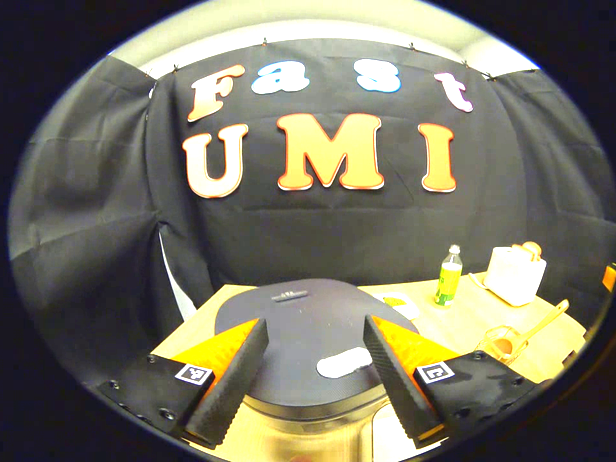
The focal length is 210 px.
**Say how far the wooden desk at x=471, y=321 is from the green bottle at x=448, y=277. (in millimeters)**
About 170mm.

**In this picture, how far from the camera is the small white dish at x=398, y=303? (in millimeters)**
About 528mm.

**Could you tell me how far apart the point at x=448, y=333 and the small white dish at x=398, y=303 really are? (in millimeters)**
About 196mm.

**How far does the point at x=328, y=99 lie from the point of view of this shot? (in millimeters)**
About 602mm.

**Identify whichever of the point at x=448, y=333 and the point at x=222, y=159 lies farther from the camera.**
The point at x=222, y=159.

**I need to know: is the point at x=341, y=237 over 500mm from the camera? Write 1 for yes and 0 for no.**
1

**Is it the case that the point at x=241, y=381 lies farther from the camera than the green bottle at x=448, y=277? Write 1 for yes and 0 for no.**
0

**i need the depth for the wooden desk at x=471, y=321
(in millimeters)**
About 367mm.

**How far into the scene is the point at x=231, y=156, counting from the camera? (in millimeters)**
About 683mm.

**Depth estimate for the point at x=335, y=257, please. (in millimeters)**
About 732mm.

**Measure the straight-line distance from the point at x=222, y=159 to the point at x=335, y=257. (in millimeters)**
About 599mm.

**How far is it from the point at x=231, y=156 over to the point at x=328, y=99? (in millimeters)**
About 432mm.

